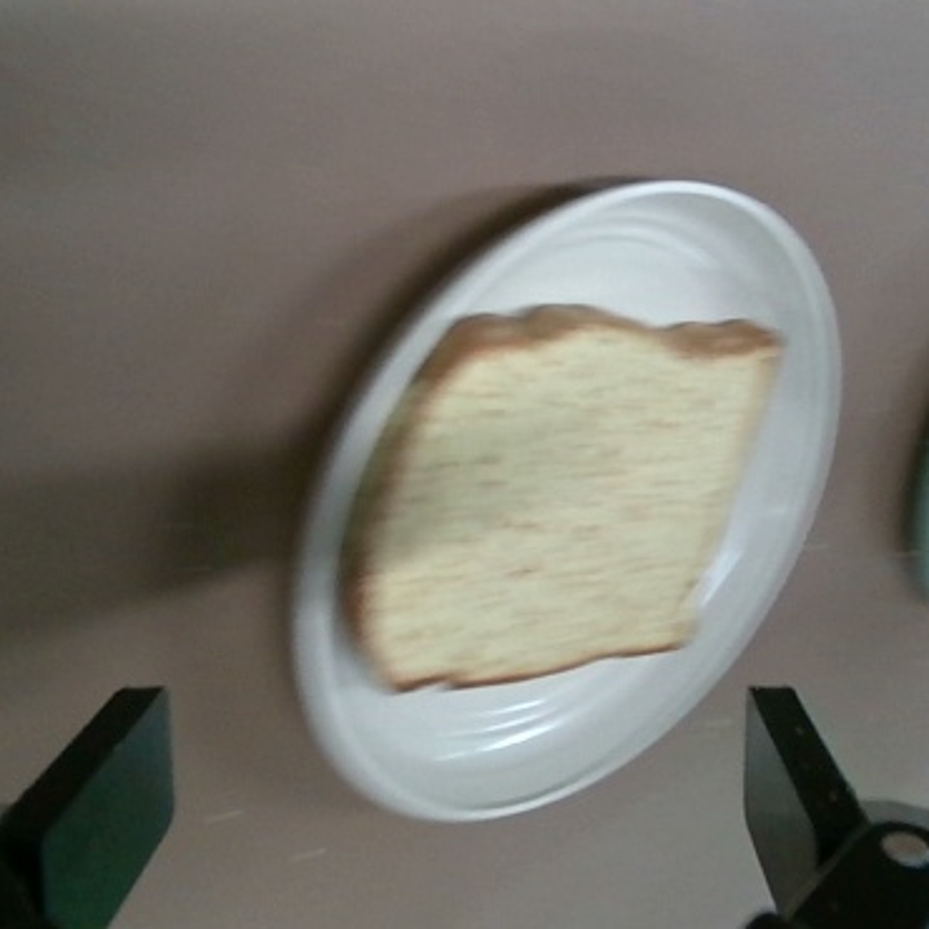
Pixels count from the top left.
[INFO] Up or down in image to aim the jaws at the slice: up
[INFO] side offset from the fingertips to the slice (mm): right 21
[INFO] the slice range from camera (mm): 278
